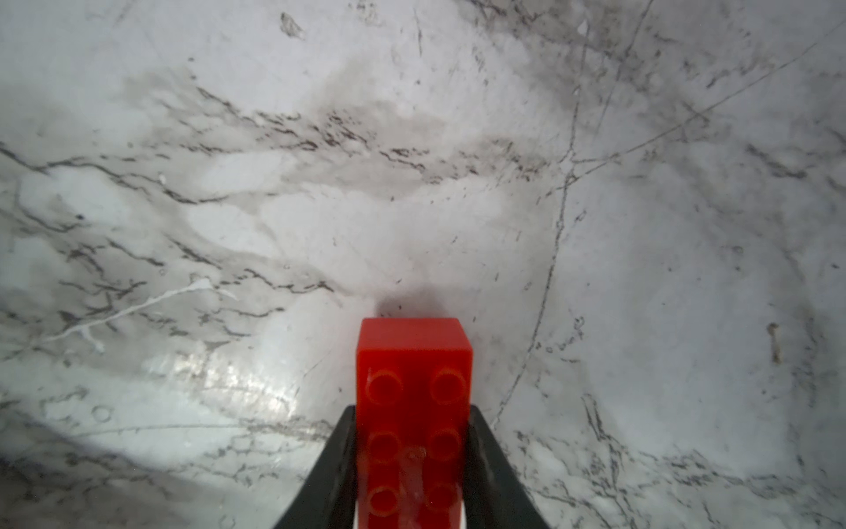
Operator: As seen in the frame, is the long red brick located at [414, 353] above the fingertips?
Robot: Yes.
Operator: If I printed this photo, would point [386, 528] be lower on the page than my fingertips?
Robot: Yes.
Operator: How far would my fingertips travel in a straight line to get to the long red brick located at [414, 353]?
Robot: About 3.1 cm.
